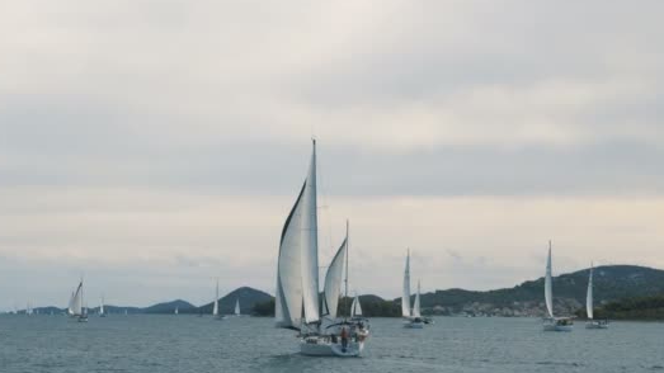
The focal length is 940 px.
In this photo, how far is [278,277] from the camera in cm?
7859

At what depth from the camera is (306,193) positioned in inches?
3090

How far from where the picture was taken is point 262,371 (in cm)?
7860

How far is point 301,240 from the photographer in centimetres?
7825

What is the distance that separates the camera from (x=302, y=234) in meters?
78.1

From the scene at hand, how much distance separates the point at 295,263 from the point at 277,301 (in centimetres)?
357

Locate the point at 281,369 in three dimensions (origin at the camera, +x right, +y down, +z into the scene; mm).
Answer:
(-4206, 15201, 77939)

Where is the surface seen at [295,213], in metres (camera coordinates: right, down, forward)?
(-3.04, 2.26, 77.82)

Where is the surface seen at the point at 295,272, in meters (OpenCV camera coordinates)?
(-3.08, 7.17, 78.69)

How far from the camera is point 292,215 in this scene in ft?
255

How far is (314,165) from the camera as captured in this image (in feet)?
261

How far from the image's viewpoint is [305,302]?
7941 cm

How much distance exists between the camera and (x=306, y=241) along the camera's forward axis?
78174 millimetres
